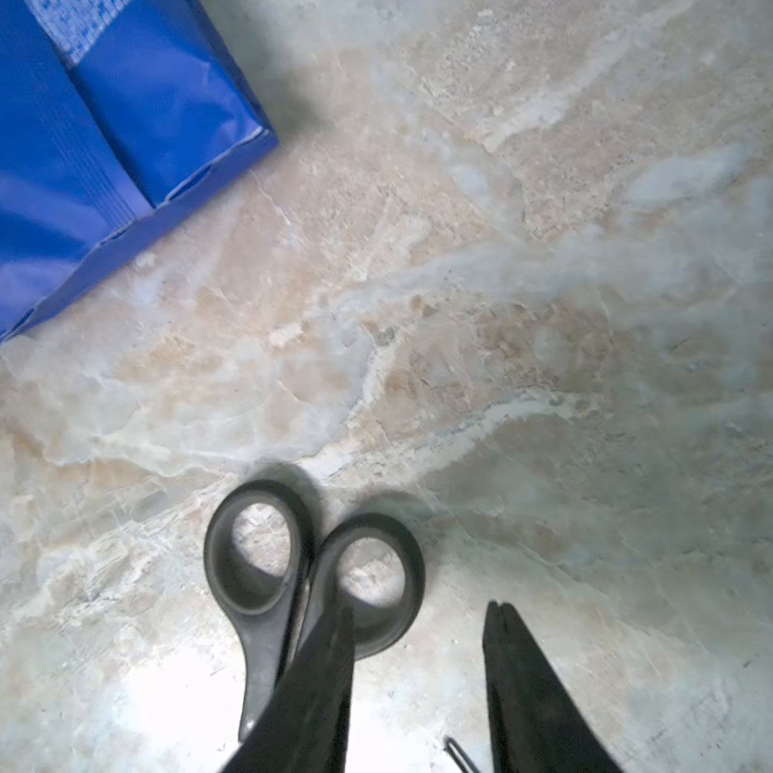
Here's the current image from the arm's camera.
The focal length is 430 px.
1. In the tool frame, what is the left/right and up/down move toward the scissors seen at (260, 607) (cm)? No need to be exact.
Left by 4 centimetres and down by 2 centimetres
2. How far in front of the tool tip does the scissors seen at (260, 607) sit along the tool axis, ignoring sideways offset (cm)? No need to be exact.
~2 centimetres
